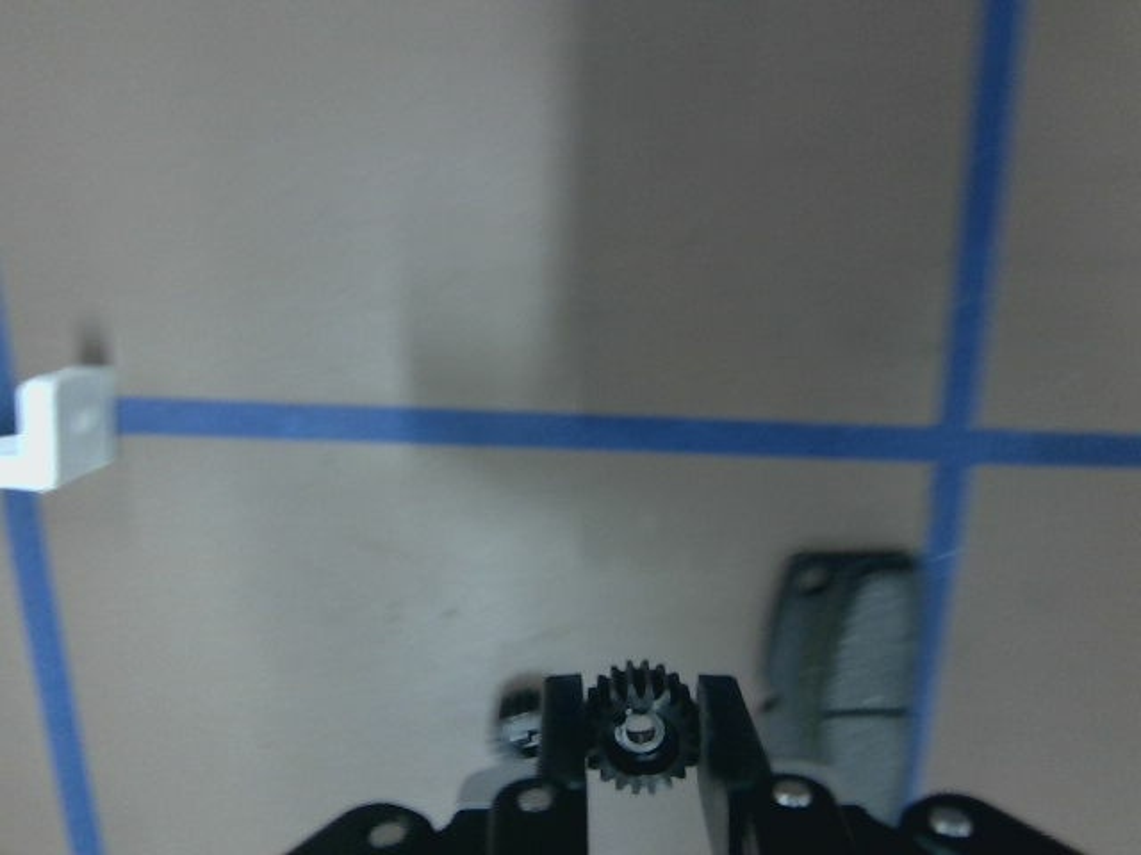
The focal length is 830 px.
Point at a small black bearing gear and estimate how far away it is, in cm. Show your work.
Location: (639, 708)
Edge pixels: (593, 728), (696, 724)
Size in pixels = √((696 − 593)² + (728 − 724)²) = 103 px
Real size ≈ 1.7 cm
Distance from the camera = focal length × real size / size in pixels = 830 × 1.7 / 103 = 13.7 cm
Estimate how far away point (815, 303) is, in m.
0.207
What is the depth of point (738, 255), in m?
0.203
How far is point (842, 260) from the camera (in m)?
0.204
